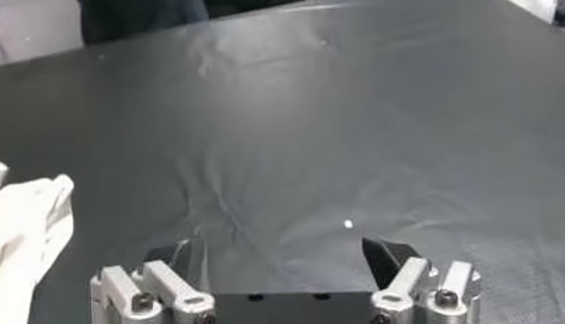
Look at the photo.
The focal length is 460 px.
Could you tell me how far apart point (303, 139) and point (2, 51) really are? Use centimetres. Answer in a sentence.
The estimated distance from point (2, 51) to point (303, 139) is 269.7 centimetres.
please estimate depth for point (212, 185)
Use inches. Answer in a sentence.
The estimated depth of point (212, 185) from the camera is 15.6 inches.
